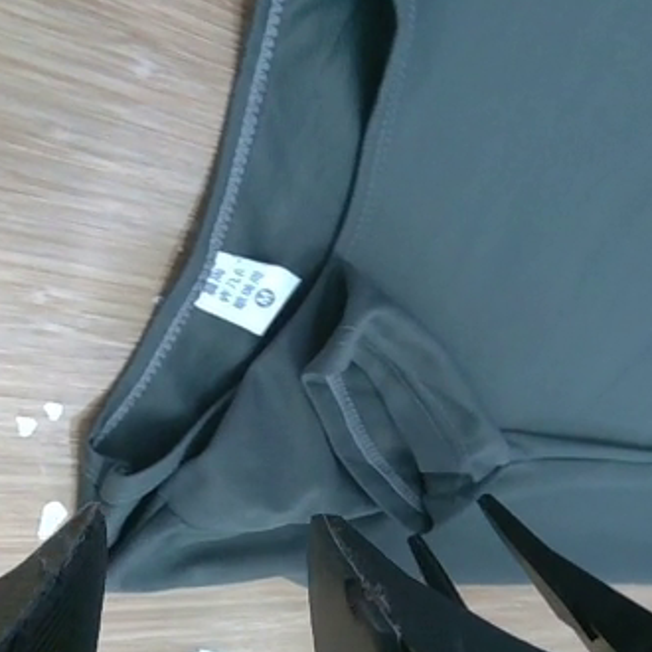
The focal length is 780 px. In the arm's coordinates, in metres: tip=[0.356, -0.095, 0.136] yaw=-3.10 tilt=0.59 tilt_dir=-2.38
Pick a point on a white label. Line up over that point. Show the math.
White label: at (247, 293)
Spot straight below the gripper: (40, 314)
Gap right in the picture: about 0.070 m
Gap up in the picture: about -0.002 m
Picture right, in the arm's axes = (cos(yaw), sin(yaw)) = (cos(-3.10), sin(-3.10)) = (-0.999, -0.042)
Picture up, in the arm's axes = (-sin(yaw), cos(yaw)) = (0.042, -0.999)
Move = gap right * picture right + gap up * picture up = 0.070 * (-0.999, -0.042) + (-0.002) * (0.042, -0.999) = (-0.070, -0.001) m
Target = tip + move = (0.356, -0.095) + (-0.070, -0.001) = (0.286, -0.096) m
Distance to move = sqrt((-0.070)^2 + (-0.001)^2) = 0.070 m
Lined up already (within 0.02 m)? 0.070 >= 0.02, so no
